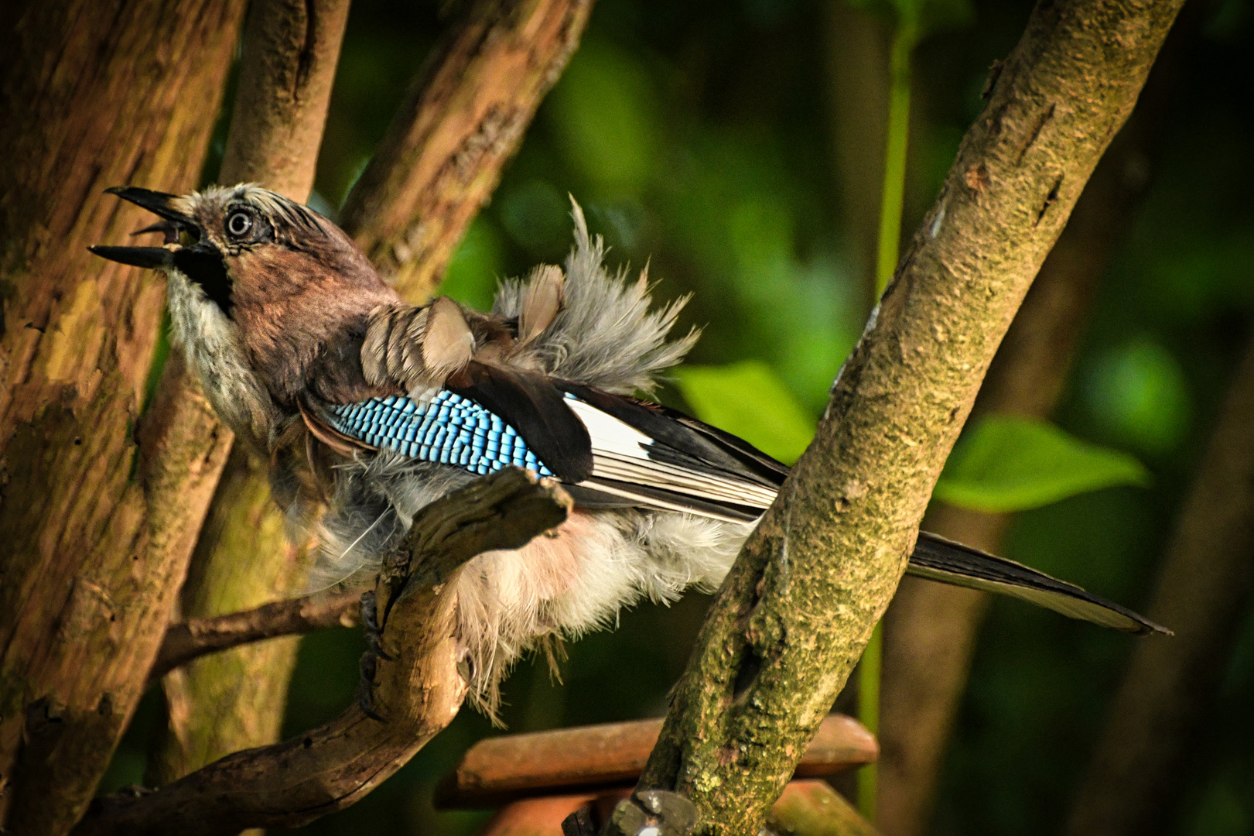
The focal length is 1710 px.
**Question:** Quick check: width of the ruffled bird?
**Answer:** 0.146 meters

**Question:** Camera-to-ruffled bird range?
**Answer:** 0.482 meters

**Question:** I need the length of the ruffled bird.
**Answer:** 0.330 meters

